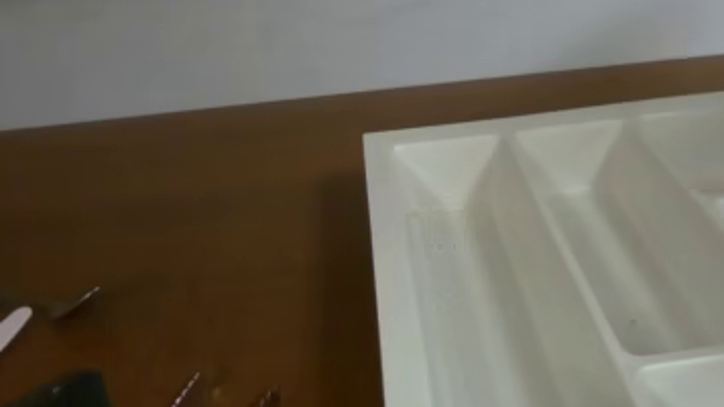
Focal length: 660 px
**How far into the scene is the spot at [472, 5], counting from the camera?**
About 0.58 m.

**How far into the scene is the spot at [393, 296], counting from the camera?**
About 0.30 m.

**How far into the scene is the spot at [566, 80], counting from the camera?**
About 0.59 m.

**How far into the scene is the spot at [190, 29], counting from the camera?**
About 0.59 m.

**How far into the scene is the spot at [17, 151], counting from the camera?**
About 0.60 m.

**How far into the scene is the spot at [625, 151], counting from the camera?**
About 0.41 m.

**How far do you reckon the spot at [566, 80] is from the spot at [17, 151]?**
About 0.49 m.

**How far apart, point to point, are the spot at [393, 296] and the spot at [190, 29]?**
About 0.39 m.

